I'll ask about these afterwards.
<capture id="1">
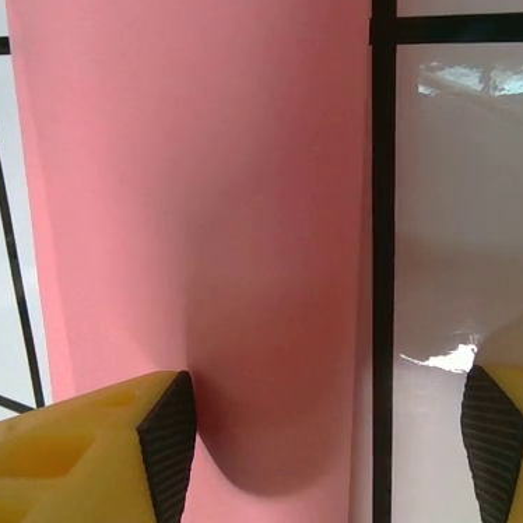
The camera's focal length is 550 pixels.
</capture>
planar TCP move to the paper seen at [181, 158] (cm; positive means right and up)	[-3, 3]
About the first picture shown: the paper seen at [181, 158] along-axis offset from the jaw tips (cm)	3
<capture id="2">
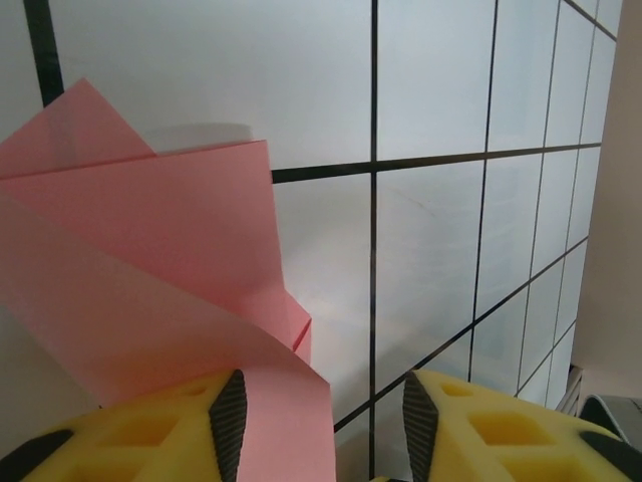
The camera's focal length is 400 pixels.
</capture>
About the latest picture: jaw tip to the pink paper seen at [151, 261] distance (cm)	5
